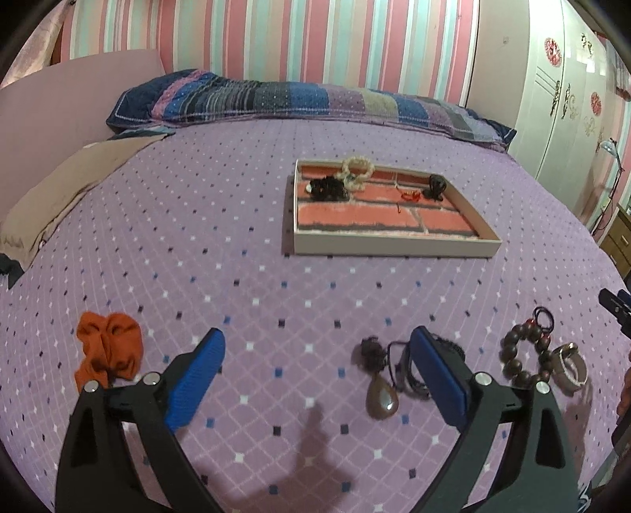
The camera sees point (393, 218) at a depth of 38 centimeters.
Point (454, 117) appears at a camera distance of 101 centimeters.
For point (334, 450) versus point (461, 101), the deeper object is point (461, 101).
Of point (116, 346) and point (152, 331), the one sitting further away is point (152, 331).
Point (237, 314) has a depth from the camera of 23 centimeters.
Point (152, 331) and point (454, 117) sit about 150 centimeters from each other.
